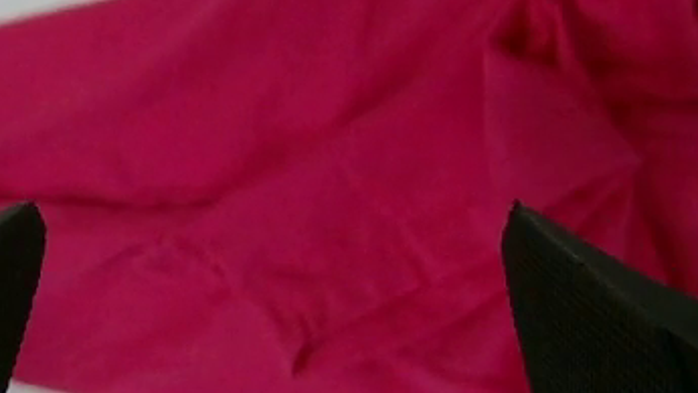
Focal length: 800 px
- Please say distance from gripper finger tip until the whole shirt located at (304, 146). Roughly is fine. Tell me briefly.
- The separation between the fingertips and the whole shirt located at (304, 146) measures 16 cm.
